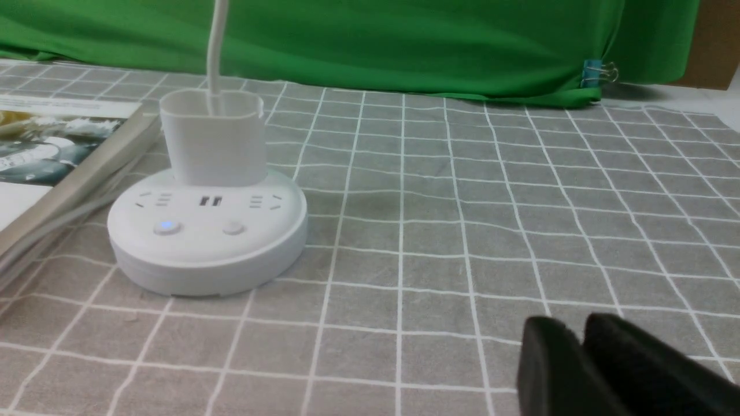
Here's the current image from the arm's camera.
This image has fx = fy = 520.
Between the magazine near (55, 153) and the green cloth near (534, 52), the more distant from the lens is the green cloth.
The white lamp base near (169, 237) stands 1.2 inches high.
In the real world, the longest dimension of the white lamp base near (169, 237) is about 5.0 inches.
